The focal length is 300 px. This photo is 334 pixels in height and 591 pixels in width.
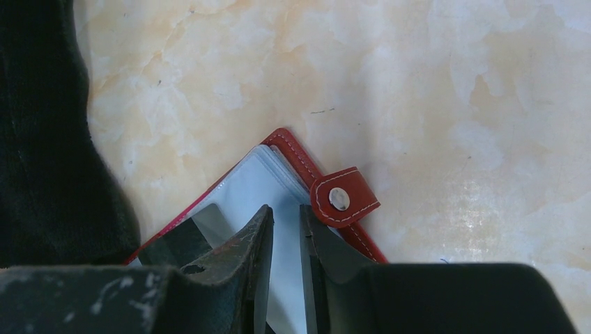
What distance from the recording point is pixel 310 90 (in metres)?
0.157

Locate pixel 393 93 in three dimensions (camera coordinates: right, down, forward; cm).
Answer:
(4.7, -3.7, 14.5)

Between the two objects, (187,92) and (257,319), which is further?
(187,92)

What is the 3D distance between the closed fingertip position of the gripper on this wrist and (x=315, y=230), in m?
0.041

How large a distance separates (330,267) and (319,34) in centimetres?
12.4

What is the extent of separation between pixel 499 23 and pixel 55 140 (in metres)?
0.245

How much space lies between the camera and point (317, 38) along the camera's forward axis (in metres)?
0.155

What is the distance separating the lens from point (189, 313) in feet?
0.147

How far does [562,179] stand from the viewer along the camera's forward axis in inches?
4.98

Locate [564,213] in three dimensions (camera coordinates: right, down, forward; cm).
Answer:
(11.4, 1.9, 12.7)

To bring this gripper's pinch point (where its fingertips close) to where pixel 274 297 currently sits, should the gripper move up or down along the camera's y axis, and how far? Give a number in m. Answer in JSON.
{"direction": "down", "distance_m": 0.048}

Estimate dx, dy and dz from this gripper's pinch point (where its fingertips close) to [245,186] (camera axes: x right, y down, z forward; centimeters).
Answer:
(-2.3, -1.1, 1.1)

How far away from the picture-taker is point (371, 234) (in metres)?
0.150

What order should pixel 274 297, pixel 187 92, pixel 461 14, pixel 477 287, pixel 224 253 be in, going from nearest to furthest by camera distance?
pixel 477 287
pixel 224 253
pixel 461 14
pixel 274 297
pixel 187 92

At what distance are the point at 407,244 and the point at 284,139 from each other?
80mm

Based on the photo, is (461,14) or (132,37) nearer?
(461,14)

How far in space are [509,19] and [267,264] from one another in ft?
0.494

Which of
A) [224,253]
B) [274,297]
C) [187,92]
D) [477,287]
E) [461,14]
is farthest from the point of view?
[187,92]

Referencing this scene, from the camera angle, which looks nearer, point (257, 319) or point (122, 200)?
point (257, 319)

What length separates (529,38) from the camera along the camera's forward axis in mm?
128

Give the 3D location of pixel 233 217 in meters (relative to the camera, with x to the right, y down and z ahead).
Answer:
(-0.034, 0.026, 0.164)

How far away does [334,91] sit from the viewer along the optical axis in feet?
0.504

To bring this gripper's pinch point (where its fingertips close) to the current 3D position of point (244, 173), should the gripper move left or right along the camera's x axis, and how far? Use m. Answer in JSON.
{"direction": "left", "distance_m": 0.023}

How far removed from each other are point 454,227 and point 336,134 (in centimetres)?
7.1

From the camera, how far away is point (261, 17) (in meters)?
0.164

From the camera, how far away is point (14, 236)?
16.7 cm
